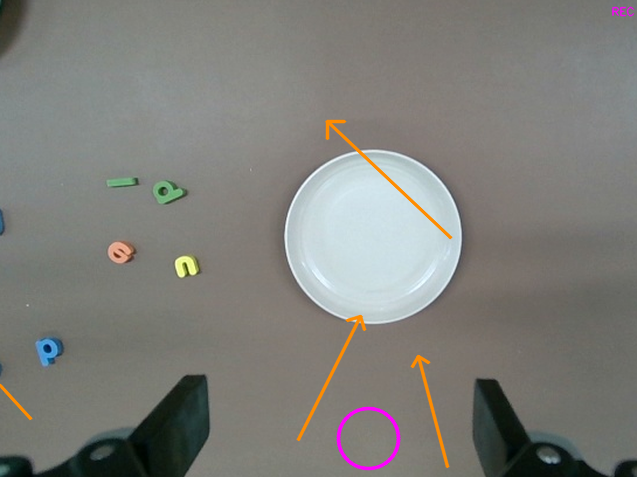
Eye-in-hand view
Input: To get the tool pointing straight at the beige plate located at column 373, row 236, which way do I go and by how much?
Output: right by 13 millimeters and up by 3 millimeters
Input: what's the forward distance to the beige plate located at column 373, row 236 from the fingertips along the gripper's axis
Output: 366 millimeters
